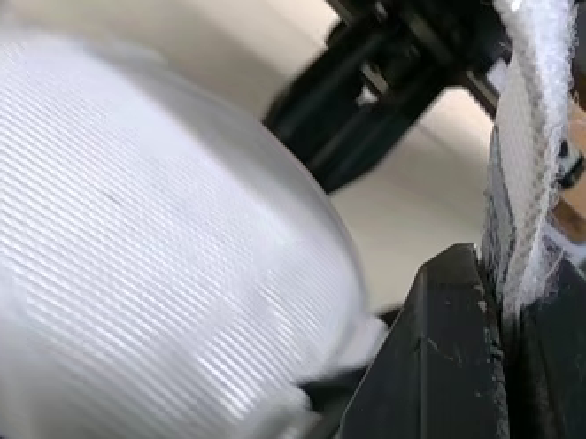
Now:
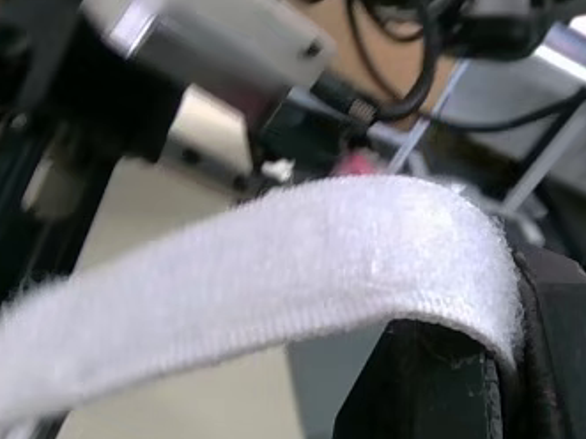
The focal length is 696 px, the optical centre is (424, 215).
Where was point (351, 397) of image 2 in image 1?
on the gripper
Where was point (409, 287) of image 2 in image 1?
moved
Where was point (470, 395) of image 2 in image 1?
on the gripper
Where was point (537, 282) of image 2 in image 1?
on the gripper
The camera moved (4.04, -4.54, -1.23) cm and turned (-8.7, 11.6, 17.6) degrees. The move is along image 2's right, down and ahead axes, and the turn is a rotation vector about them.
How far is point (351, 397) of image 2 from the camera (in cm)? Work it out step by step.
Same point in image 1: it moves with the camera, so can't triangulate
Depth ≈ 6.5 cm
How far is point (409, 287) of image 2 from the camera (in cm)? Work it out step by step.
Same point in image 1: it moved, so can't triangulate
Depth ≈ 6.4 cm
